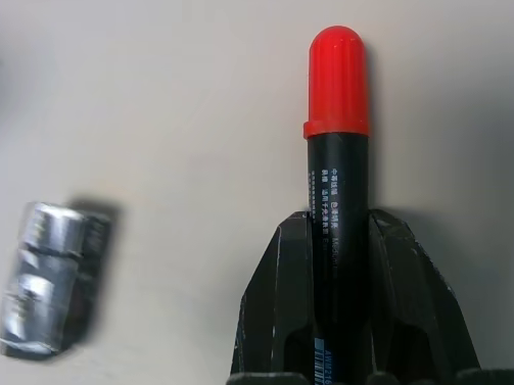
In camera coordinates, the red-capped marker at (336, 151) has a depth of eleven centimetres.
The red-capped marker at (336, 151) lies at a distance from the cylinder at (52, 279) of about nine centimetres.
In camera coordinates, the cylinder at (52, 279) has a depth of eleven centimetres.
